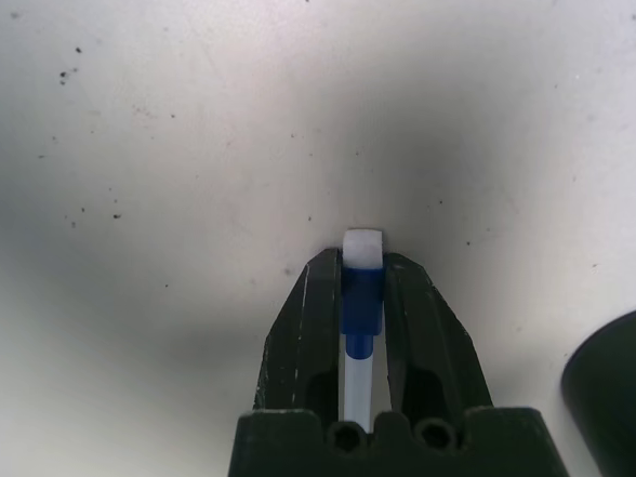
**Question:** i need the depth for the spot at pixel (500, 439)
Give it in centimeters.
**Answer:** approx. 6.0 cm

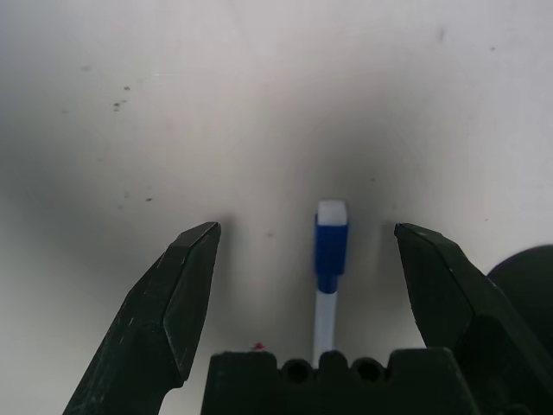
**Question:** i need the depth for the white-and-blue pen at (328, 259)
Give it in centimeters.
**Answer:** approx. 13.9 cm

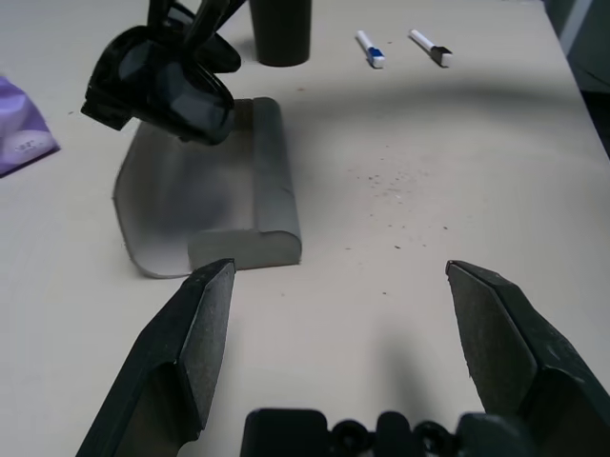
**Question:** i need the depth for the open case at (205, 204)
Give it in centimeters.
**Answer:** approx. 23.0 cm

